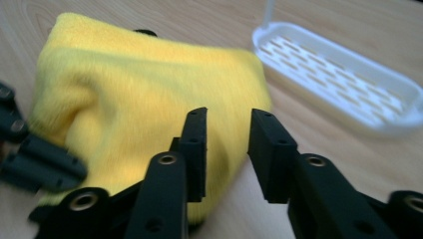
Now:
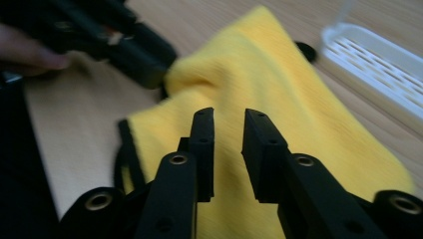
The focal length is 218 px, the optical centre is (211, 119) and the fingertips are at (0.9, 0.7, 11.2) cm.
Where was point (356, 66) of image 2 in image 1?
[289, 65]
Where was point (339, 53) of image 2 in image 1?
[272, 53]
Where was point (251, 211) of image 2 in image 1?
out of view
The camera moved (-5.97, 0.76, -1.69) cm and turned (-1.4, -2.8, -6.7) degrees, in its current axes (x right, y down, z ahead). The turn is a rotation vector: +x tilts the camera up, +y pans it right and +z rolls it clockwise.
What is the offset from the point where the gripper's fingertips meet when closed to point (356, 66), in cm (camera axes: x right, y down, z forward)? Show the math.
Same point in image 1: (289, 65)
Lens distortion: small
With the camera's turn undone = (289, 65) rotated by (1.4, 2.8, 6.7) degrees = (308, 69)
Disparity in x = 308 - 356 = -48 px
Pixels from centre = 308 - 211 = 97 px
Depth = (focal length * move right - pixels from centre * move ahead) / disparity = (218 * (-5.97) - 97 * (-1.69)) / (-48) = (-1301.46 - (-163.93)) / (-48) = -1137.53 / (-48) = 23.7 cm
Right of the camera ≈ 16.0 cm
Down from the camera ≈ -5.9 cm
Offset = (right, down, depth) - fingertips = (16.0, -5.9, 23.7) - (0.9, 0.7, 11.2) = (15.1, -6.6, 12.5) cm
Is that point where the fingertips would close? no
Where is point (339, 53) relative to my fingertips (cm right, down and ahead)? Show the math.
Same point in image 1: (272, 53)
Lens distortion: small
With the camera's turn undone = (272, 53) rotated by (1.4, 2.8, 6.7) degrees = (292, 54)
Disparity in x = 292 - 339 = -47 px
Pixels from centre = 292 - 211 = 81 px
Depth = (focal length * move right - pixels from centre * move ahead) / disparity = (218 * (-5.97) - 81 * (-1.69)) / (-47) = (-1301.46 - (-136.89)) / (-47) = -1164.57 / (-47) = 24.8 cm
Right of the camera ≈ 14.8 cm
Down from the camera ≈ -7.6 cm
Offset = (right, down, depth) - fingertips = (14.8, -7.6, 24.8) - (0.9, 0.7, 11.2) = (13.9, -8.3, 13.6) cm
Is that point where the fingertips would close? no
